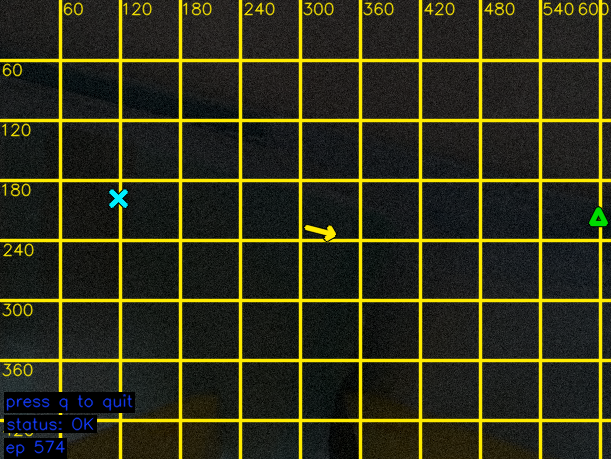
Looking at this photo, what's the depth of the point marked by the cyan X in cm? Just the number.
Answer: 7.8
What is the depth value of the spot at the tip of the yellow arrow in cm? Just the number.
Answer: 7.4
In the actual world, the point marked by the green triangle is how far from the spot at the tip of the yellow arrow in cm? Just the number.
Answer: 3.4
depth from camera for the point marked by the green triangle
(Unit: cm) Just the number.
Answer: 7.6
